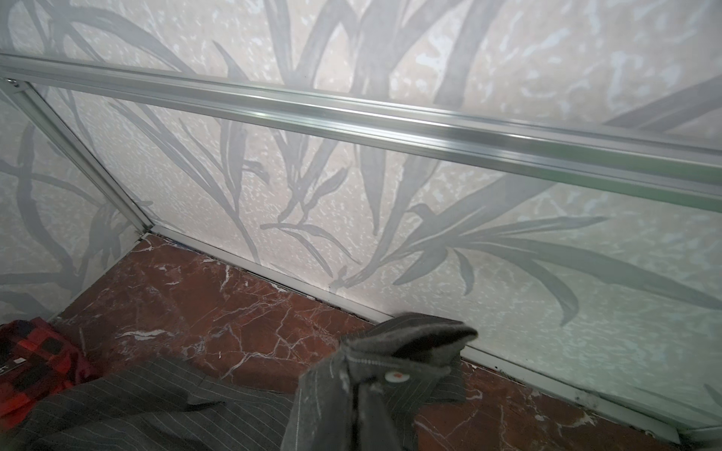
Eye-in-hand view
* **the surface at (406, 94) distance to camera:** 0.23 meters.
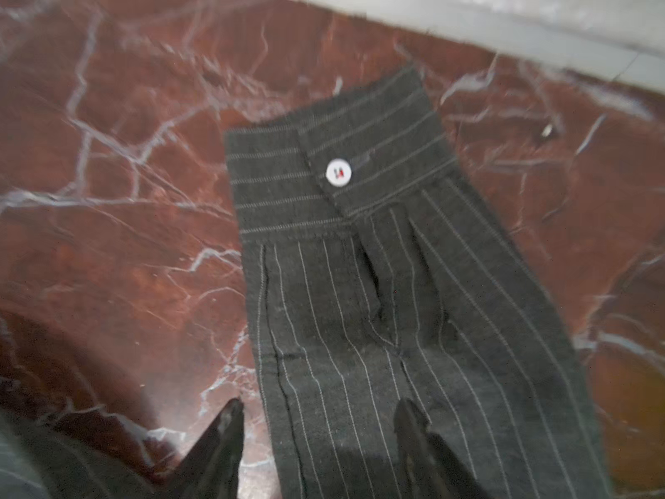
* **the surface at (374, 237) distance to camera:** 0.14 meters.
